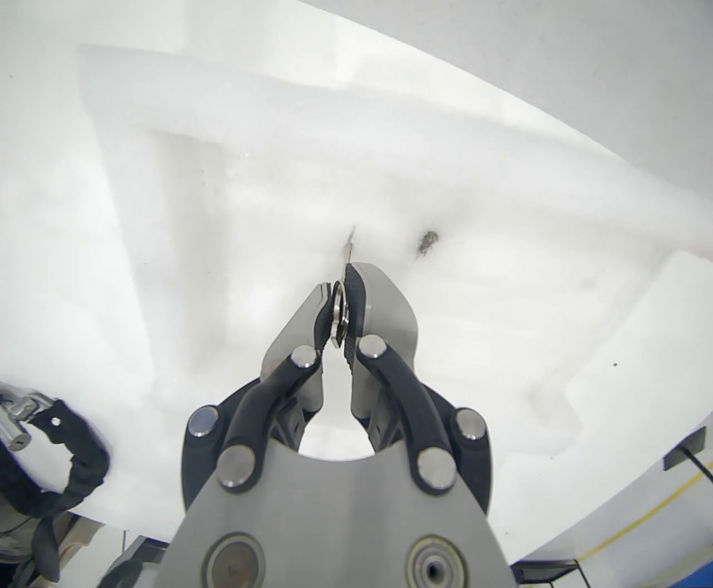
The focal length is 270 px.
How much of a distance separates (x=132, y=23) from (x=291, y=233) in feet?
0.40

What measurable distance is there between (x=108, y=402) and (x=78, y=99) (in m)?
0.23

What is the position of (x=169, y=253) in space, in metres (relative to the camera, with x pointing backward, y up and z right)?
(-0.160, 0.018, -0.108)

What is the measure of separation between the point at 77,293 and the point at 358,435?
239mm

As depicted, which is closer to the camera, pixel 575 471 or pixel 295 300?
pixel 295 300

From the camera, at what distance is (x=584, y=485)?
26.5cm

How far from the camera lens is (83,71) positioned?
118mm

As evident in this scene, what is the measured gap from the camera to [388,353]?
8.1 centimetres

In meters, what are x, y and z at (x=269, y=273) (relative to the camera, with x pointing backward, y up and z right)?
(-0.154, 0.006, -0.045)

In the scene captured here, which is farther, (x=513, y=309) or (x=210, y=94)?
(x=513, y=309)

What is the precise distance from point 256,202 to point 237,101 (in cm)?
4.7

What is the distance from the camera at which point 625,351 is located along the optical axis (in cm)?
18.3

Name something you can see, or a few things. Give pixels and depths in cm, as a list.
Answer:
- white foam tray (390, 168): 13.0 cm
- small metal key (338, 311): 10.8 cm

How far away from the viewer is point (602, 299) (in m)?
0.16

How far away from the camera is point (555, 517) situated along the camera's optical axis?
0.29 m

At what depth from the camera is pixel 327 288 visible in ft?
0.39

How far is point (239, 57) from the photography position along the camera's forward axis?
0.12 m

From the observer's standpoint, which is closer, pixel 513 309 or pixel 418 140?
pixel 418 140
